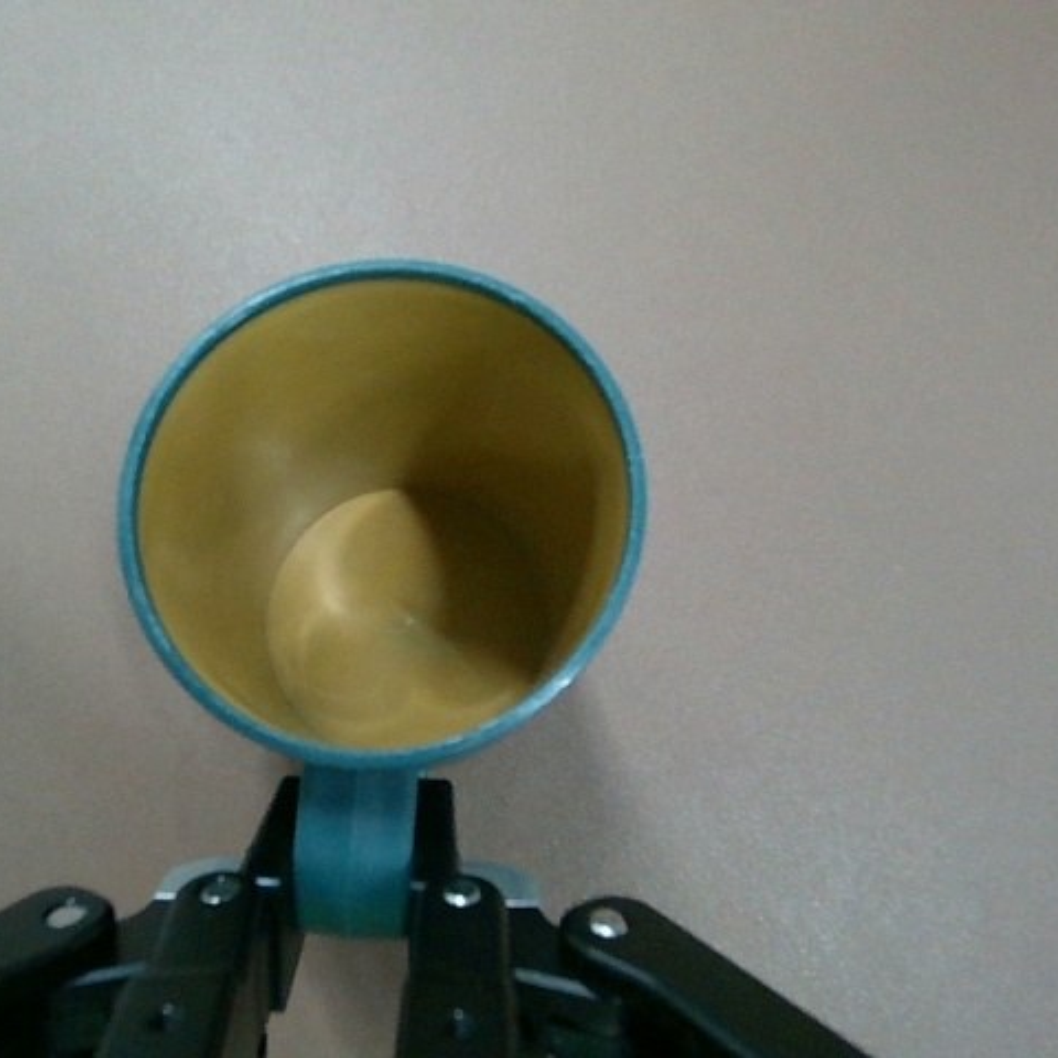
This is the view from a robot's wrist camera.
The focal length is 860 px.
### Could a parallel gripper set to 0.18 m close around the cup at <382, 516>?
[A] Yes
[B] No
[A] Yes

